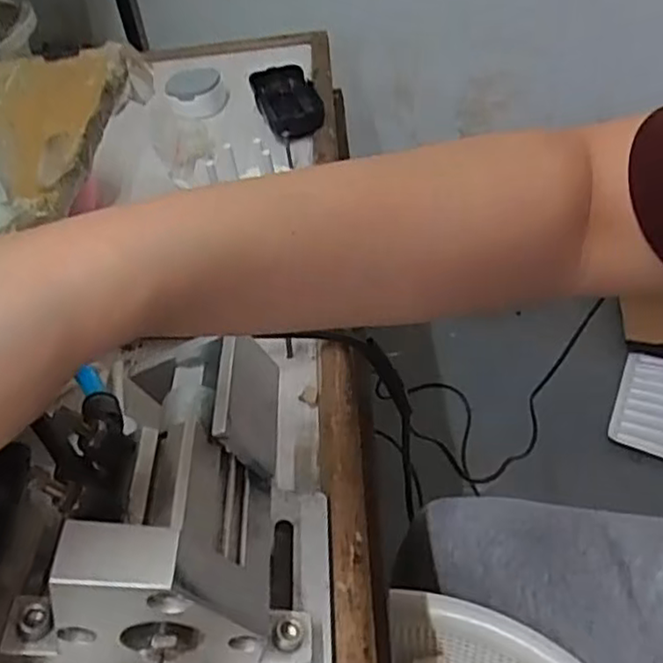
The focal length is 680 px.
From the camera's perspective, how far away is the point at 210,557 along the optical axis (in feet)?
0.74

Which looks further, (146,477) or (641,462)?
(641,462)

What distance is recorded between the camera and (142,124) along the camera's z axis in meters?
0.59

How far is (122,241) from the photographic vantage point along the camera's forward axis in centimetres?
17.3

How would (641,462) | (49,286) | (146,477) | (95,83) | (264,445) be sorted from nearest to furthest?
(49,286) < (146,477) < (264,445) < (95,83) < (641,462)

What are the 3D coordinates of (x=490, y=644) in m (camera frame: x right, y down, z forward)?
(0.106, 0.210, 0.453)

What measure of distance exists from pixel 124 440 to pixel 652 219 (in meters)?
0.21

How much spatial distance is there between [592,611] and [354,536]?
214mm

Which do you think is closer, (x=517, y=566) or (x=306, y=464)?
(x=306, y=464)

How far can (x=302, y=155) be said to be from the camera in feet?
1.91

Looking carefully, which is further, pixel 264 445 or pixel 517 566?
pixel 517 566

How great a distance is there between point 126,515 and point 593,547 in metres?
0.35

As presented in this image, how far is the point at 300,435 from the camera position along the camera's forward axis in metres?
0.37

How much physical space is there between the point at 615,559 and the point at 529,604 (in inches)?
2.65

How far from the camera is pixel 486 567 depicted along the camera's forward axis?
505 mm

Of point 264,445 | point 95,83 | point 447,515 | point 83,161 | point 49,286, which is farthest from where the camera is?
point 447,515

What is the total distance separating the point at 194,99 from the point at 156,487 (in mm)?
515

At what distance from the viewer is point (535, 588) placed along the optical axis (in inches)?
18.47

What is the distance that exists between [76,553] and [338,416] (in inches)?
6.95

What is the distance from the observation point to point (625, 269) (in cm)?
27.5

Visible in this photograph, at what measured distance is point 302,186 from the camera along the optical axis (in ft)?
0.70

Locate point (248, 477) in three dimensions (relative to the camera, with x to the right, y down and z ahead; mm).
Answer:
(-33, 58, 270)

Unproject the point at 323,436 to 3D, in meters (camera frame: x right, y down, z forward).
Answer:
(-0.004, 0.056, 0.358)
